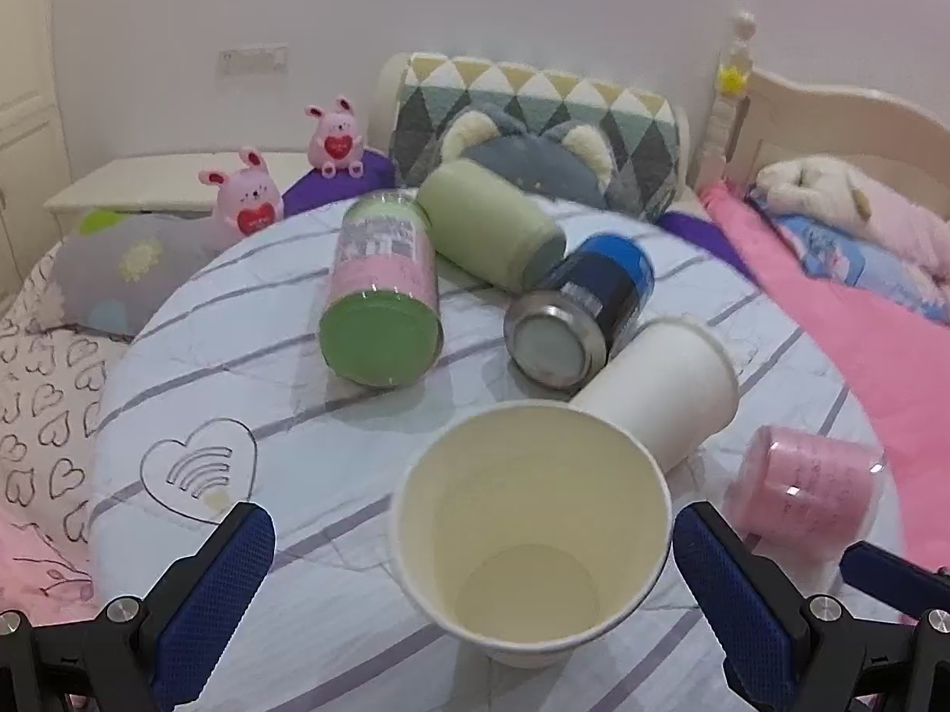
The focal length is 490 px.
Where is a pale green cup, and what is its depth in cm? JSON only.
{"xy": [489, 219], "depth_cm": 33.2}
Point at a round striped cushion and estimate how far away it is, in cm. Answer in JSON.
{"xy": [294, 697], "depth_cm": 13.9}
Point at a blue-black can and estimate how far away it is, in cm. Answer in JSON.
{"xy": [582, 315], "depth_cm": 25.0}
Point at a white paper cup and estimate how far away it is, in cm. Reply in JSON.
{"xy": [533, 532], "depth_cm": 18.0}
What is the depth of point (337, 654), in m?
0.15
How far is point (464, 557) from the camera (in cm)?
16.9
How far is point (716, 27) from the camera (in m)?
0.88
